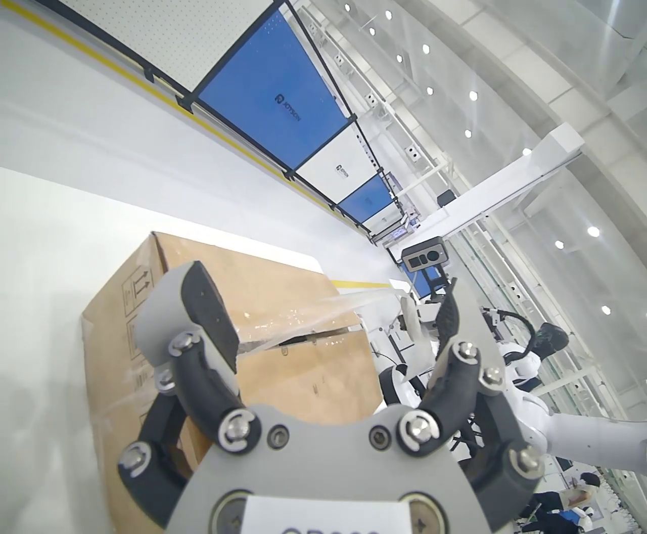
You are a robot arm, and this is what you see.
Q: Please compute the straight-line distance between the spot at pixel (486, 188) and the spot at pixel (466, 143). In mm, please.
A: Approximately 1962 mm.
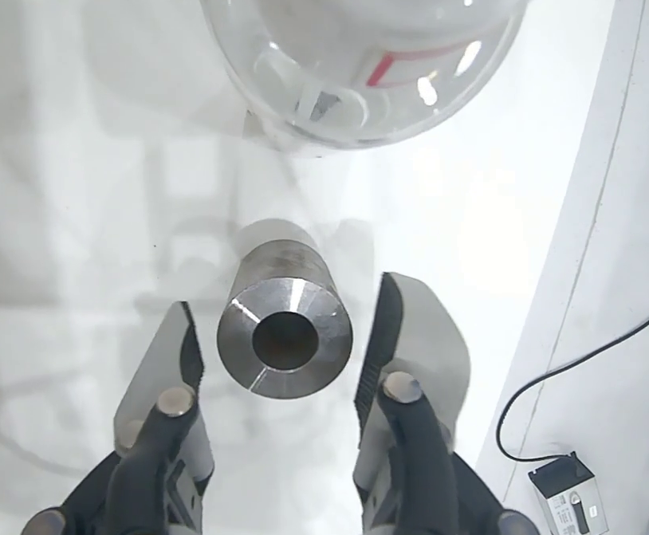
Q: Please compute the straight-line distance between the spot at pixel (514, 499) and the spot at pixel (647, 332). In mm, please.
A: Approximately 493 mm.
